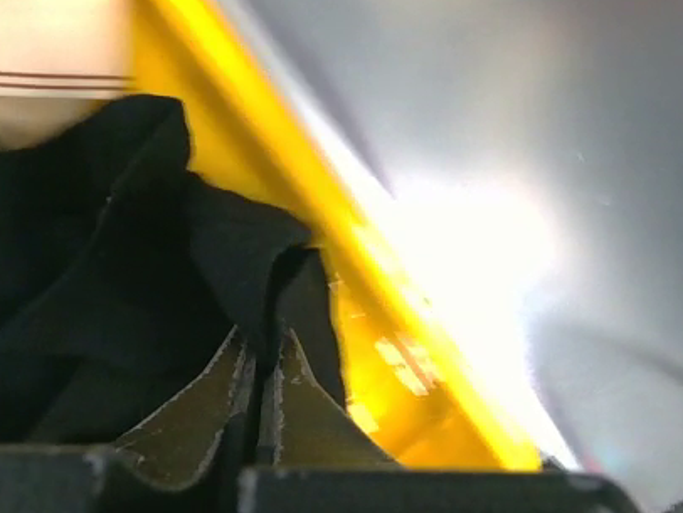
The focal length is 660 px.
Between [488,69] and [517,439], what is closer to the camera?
[517,439]

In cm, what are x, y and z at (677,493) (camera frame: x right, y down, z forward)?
(14.5, 10.3, 29.3)

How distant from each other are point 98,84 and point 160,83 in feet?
0.111

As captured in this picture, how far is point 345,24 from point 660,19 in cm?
12.7

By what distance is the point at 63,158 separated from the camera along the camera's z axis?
0.757ft

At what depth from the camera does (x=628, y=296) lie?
0.283 metres

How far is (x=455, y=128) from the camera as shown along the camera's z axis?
10.71 inches

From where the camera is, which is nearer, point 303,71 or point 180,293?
point 180,293

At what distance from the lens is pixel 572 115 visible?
10.84 inches

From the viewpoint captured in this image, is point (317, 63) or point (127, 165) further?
point (317, 63)

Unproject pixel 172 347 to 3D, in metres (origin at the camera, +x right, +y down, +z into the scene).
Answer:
(-0.057, 0.031, 0.219)

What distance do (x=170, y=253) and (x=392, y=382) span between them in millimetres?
110

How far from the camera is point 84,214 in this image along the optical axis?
0.236m

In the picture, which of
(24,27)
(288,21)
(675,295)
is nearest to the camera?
(24,27)

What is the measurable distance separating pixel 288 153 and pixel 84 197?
3.18 inches

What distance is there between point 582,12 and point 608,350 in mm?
140

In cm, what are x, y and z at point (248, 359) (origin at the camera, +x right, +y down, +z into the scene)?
(-1.7, 1.9, 11.9)

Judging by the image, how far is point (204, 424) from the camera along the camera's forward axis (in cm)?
8.7

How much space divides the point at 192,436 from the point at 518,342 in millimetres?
219

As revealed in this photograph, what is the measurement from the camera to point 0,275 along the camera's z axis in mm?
228

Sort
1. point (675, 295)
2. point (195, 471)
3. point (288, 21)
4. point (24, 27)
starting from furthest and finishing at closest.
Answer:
point (675, 295) > point (288, 21) > point (24, 27) > point (195, 471)

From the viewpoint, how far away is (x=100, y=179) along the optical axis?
0.230m

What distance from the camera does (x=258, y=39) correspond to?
0.258m
